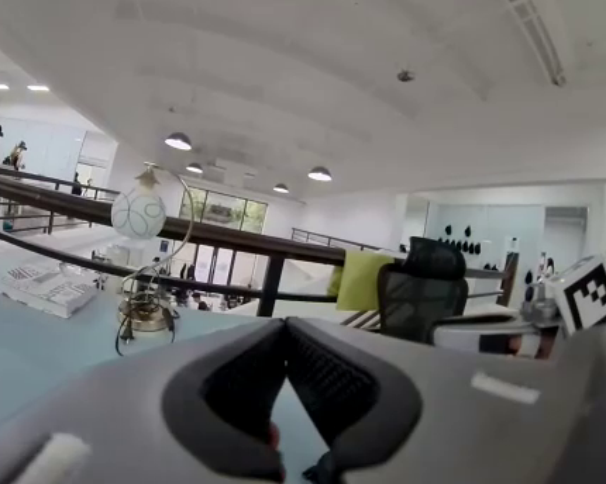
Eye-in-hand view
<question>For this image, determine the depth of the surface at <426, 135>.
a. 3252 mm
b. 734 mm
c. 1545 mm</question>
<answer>a</answer>
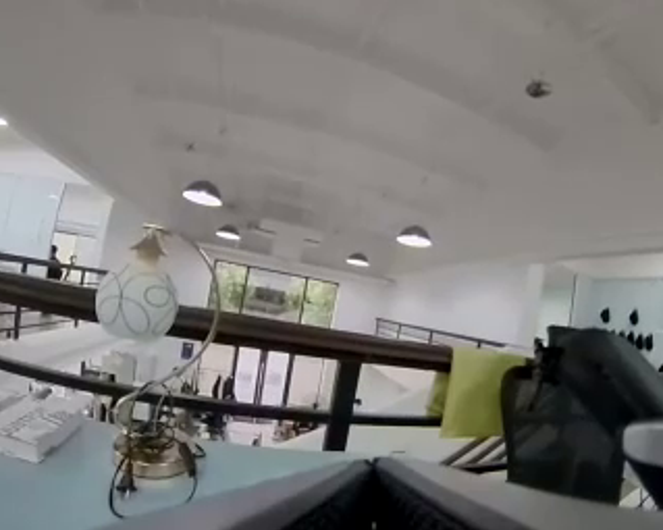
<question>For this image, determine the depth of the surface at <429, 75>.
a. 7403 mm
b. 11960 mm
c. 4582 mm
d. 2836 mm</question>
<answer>d</answer>
